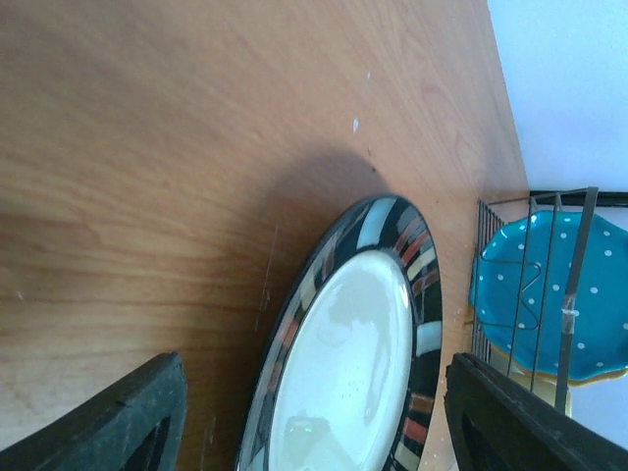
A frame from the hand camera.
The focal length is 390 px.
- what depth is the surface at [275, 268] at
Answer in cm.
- 17.4 cm
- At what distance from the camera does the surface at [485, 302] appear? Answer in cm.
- 49.1 cm
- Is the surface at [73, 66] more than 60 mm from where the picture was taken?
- Yes
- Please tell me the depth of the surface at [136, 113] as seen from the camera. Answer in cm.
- 11.5 cm
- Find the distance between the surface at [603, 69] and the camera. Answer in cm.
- 53.1 cm
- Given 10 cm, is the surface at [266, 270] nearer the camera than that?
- No
